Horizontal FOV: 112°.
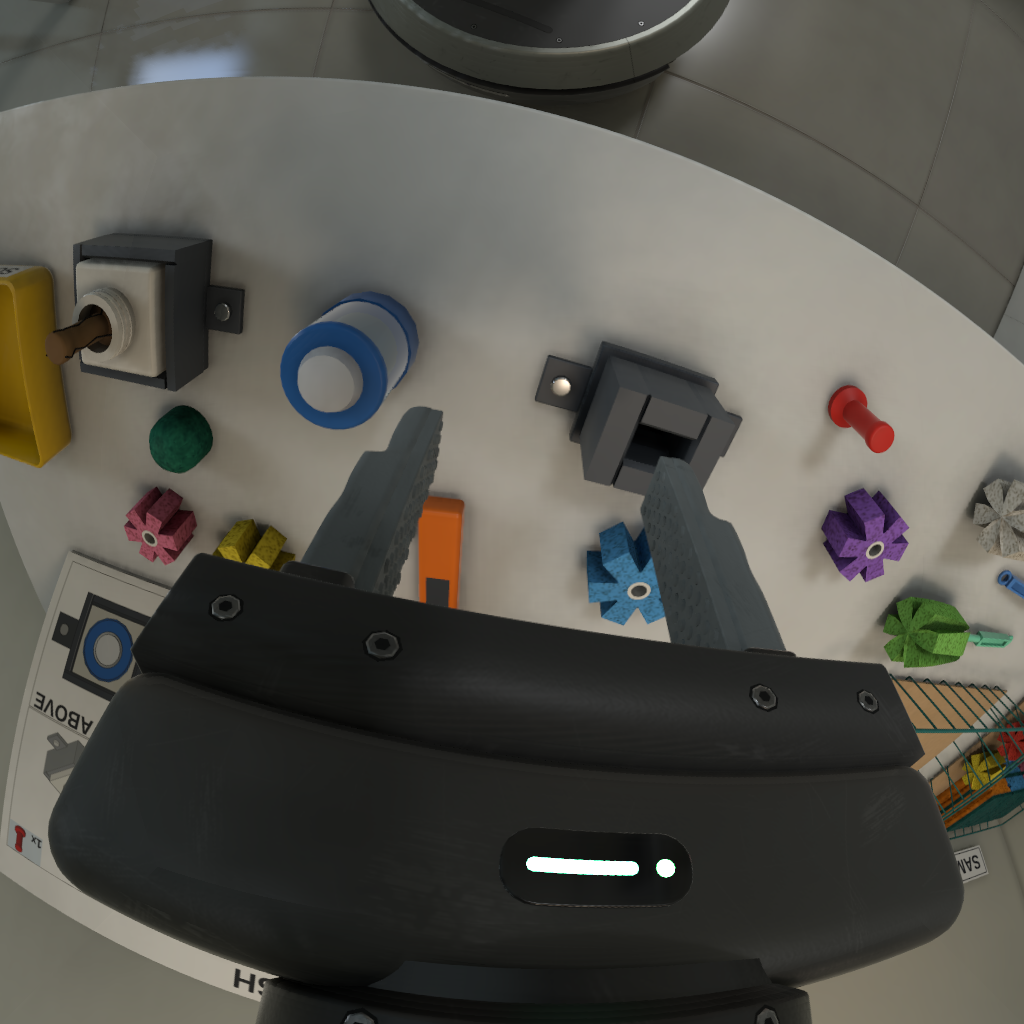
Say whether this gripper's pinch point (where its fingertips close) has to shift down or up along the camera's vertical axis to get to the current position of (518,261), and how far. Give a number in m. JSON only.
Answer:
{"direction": "up", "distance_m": 0.096}

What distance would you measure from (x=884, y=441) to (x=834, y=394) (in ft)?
0.13

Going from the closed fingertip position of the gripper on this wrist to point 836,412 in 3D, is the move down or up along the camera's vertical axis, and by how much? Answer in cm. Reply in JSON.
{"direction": "up", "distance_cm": 3.7}

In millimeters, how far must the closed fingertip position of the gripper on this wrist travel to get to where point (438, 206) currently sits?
134

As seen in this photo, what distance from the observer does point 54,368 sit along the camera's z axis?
0.776ft

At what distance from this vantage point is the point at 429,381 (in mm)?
249

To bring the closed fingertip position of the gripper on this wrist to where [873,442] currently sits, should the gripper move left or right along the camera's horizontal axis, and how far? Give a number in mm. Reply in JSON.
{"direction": "right", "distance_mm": 160}

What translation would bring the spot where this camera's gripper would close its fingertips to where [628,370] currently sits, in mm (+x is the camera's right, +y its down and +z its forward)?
(40, -46, 65)

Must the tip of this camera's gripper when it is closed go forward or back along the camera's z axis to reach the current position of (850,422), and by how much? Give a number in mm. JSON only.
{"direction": "forward", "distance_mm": 73}

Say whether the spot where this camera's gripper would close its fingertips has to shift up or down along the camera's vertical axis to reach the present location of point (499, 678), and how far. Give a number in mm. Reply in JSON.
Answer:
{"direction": "down", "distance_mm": 34}

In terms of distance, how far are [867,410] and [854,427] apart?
11mm

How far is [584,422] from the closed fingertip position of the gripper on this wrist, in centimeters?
10.4

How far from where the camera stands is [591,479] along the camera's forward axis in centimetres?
22.0

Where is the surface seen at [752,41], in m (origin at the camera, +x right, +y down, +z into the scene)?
(0.431, -0.842, 0.599)

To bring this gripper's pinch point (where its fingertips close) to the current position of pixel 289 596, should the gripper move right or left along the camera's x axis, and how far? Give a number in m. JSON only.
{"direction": "left", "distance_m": 0.038}

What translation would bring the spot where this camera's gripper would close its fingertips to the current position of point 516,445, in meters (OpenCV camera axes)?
(-0.008, -0.019, 0.115)

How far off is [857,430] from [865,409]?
0.47 inches

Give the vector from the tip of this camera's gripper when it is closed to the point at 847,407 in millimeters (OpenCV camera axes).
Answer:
(161, -39, 75)

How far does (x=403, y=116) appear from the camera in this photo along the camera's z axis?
0.18 metres

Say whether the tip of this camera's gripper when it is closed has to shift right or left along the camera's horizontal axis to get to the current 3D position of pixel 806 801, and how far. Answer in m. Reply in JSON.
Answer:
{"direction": "right", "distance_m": 0.025}
